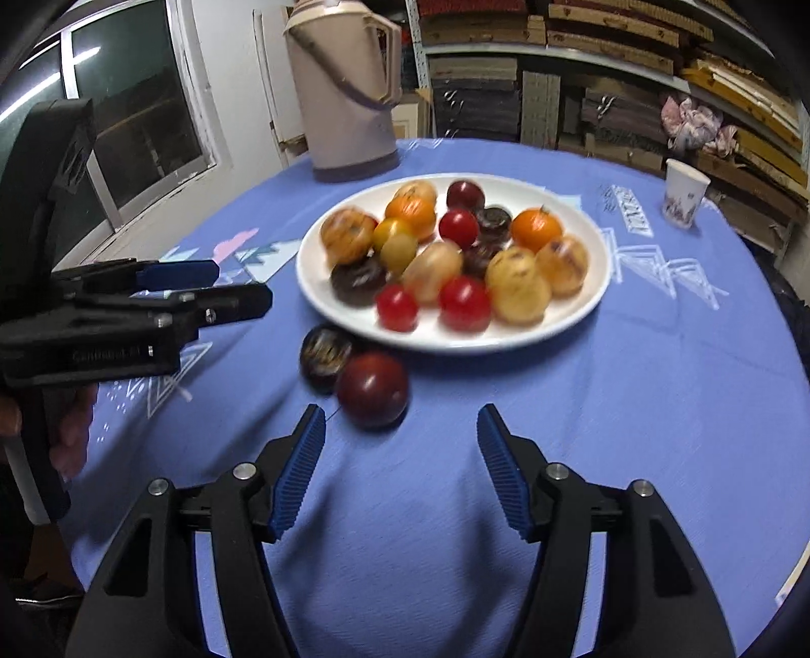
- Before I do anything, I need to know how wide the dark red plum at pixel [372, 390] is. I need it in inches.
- Approximately 1.5 inches.
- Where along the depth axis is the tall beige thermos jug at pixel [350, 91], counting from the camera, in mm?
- Close to 344 millimetres.
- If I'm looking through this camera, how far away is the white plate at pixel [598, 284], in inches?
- Around 7.0 inches.
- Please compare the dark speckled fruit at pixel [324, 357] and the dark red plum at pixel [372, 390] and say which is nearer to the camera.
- The dark red plum is closer.
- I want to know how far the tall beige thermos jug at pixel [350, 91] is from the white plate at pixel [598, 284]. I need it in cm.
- About 41.1 centimetres, straight-line.
